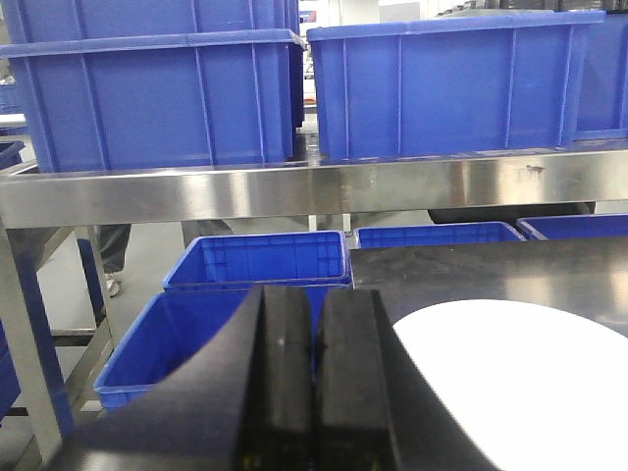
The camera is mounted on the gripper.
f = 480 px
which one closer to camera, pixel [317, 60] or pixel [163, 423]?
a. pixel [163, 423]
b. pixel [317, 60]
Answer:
a
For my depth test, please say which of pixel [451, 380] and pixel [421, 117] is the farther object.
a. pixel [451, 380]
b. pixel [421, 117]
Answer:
b
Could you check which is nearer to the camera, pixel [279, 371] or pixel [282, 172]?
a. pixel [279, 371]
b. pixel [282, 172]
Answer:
a
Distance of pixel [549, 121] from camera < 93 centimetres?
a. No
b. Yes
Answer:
b
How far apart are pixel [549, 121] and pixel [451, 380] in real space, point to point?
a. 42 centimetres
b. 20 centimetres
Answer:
a
